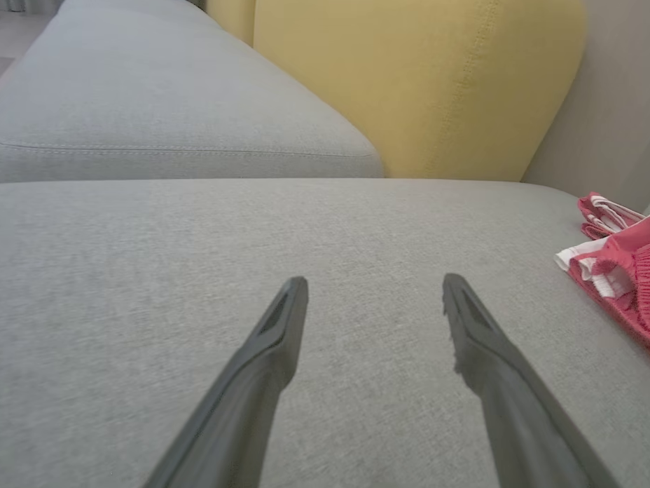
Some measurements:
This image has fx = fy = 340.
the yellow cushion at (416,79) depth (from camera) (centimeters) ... 58.2
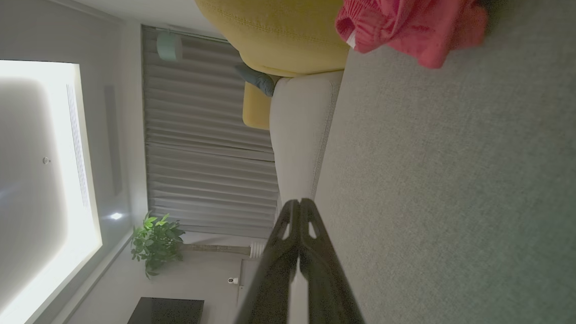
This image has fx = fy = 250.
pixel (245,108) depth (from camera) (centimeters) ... 297.7
